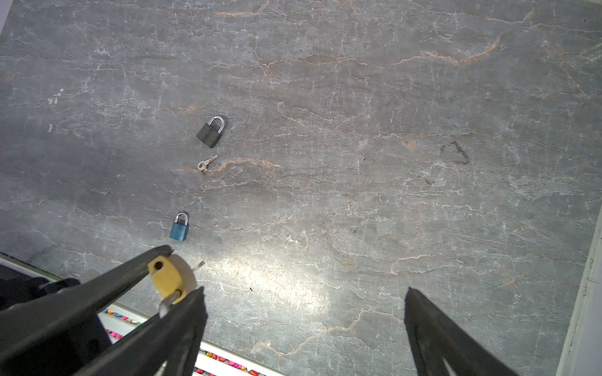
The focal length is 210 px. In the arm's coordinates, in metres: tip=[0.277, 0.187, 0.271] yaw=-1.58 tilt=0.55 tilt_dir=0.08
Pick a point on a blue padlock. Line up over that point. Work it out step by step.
Blue padlock: at (179, 228)
Going straight down, the gripper lands at: (311, 226)
Gap right in the picture ≈ -0.223 m
Gap up in the picture ≈ -0.002 m
Picture right, in the arm's axes = (cos(yaw), sin(yaw)) = (cos(-1.58), sin(-1.58)) = (-0.009, -1.000)
Picture up, in the arm's axes = (-sin(yaw), cos(yaw)) = (1.000, -0.009)
Move = gap right · picture right + gap up · picture up = -0.223 · (-0.009, -1.000) + (-0.002) · (1.000, -0.009) = (0.000, 0.223) m
Target = tip + move = (0.277, 0.187) + (0.000, 0.223) = (0.277, 0.410) m
Length of the move = √(0.000² + 0.223²) = 0.223 m
Lined up before the move (within 0.02 m)? 0.223 ≥ 0.02, so no
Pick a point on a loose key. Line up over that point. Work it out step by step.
Loose key: at (205, 164)
Going straight down, the gripper lands at: (311, 226)
Gap right in the picture ≈ -0.182 m
Gap up in the picture ≈ 0.099 m
Picture right, in the arm's axes = (cos(yaw), sin(yaw)) = (cos(-1.58), sin(-1.58)) = (-0.009, -1.000)
Picture up, in the arm's axes = (-sin(yaw), cos(yaw)) = (1.000, -0.009)
Move = gap right · picture right + gap up · picture up = -0.182 · (-0.009, -1.000) + 0.099 · (1.000, -0.009) = (0.101, 0.181) m
Target = tip + move = (0.277, 0.187) + (0.101, 0.181) = (0.378, 0.368) m
Length of the move = √(0.101² + 0.181²) = 0.207 m
Lined up before the move (within 0.02 m)? 0.207 ≥ 0.02, so no
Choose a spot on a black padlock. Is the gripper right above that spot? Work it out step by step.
Black padlock: at (210, 132)
Going straight down, the gripper lands at: (311, 226)
Gap right in the picture ≈ -0.171 m
Gap up in the picture ≈ 0.150 m
Picture right, in the arm's axes = (cos(yaw), sin(yaw)) = (cos(-1.58), sin(-1.58)) = (-0.009, -1.000)
Picture up, in the arm's axes = (-sin(yaw), cos(yaw)) = (1.000, -0.009)
Move = gap right · picture right + gap up · picture up = -0.171 · (-0.009, -1.000) + 0.150 · (1.000, -0.009) = (0.152, 0.170) m
Target = tip + move = (0.277, 0.187) + (0.152, 0.170) = (0.429, 0.357) m
Length of the move = √(0.152² + 0.170²) = 0.228 m
Lined up (within 0.02 m)? 0.228 ≥ 0.02, so no
